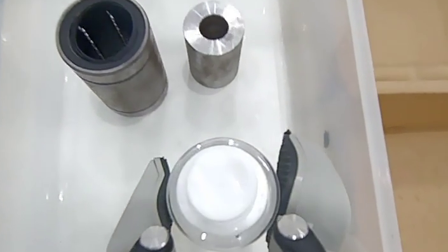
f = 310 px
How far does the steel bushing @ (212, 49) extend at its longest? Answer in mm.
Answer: 59
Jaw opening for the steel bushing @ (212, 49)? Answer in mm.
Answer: 35
